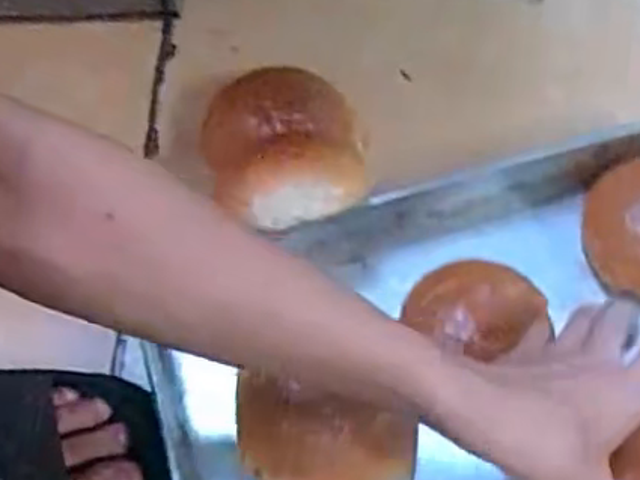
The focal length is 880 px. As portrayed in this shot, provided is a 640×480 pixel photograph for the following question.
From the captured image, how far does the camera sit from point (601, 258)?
56.6cm

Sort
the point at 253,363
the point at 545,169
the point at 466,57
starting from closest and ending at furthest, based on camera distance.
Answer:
the point at 253,363
the point at 545,169
the point at 466,57

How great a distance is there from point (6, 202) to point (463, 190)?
0.308 m

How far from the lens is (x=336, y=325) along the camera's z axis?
1.253ft

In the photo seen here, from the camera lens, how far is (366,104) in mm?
694

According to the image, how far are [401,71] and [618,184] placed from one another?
7.87 inches

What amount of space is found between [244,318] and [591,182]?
321 mm

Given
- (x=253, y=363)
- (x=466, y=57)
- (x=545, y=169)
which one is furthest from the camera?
(x=466, y=57)

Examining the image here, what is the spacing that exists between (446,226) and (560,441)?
0.768ft

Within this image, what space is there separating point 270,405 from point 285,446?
0.084 feet

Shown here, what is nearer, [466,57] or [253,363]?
[253,363]

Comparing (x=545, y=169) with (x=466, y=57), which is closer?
(x=545, y=169)

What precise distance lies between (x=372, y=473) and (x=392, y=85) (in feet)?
1.025

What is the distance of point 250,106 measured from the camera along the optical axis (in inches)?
24.58

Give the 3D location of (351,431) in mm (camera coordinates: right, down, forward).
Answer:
(19, 111, 510)

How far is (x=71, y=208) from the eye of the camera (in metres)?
0.362

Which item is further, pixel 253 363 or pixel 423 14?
pixel 423 14

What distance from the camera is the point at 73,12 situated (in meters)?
0.722

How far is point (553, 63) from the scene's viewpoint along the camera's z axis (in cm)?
67.0

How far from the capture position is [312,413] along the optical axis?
514 mm

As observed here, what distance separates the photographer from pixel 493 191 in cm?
58.8

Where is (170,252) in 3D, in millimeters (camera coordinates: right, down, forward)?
(-61, 5, 374)

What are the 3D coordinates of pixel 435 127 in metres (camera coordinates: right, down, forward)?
(0.092, -0.089, 0.687)
